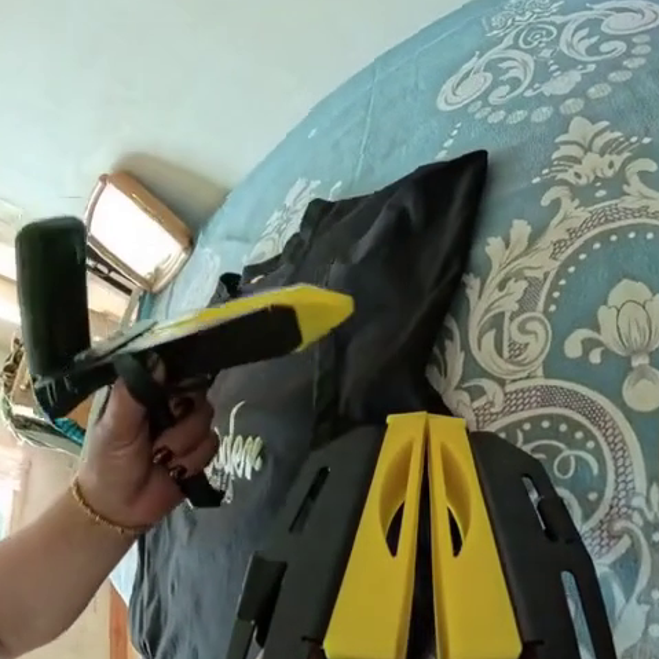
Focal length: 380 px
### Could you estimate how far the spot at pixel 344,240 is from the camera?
29 centimetres.

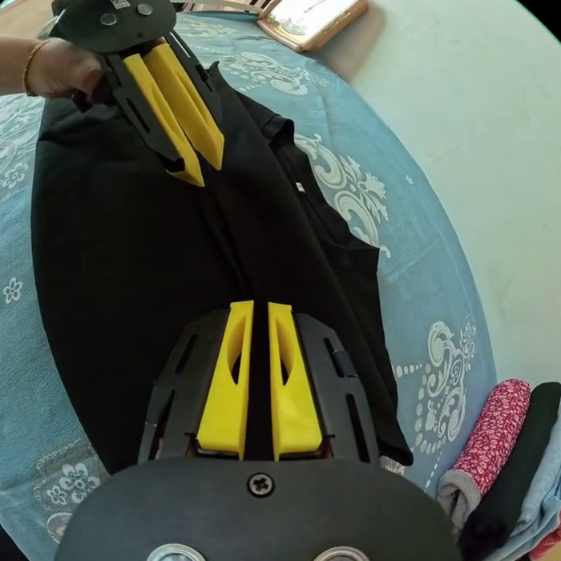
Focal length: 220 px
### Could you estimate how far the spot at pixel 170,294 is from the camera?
14 centimetres.

